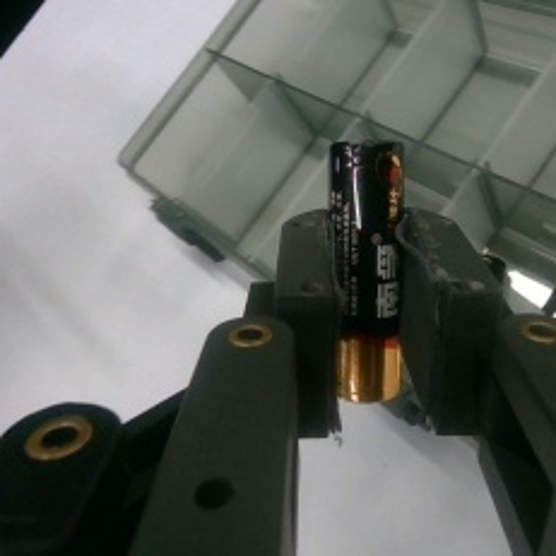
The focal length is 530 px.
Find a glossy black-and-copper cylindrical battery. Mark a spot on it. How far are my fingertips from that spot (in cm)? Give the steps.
Where the fingertips would meet: at (367, 297), depth ≈ 11.2 cm
Glossy black-and-copper cylindrical battery: at (367, 191), depth ≈ 8.3 cm
Forward = object depth − fingertip depth = 8.3 − 11.2 = -2.9 cm
Right of the fingertips ≈ -0.2 cm
Down from the fingertips ≈ -1.8 cm
Total distance = √(forward² + right² + down²) = √((-2.9)² + (-0.2)² + (-1.8)²) = 3.4 cm
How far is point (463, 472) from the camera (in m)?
0.164
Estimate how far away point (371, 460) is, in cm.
17.7
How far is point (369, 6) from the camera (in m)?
0.224
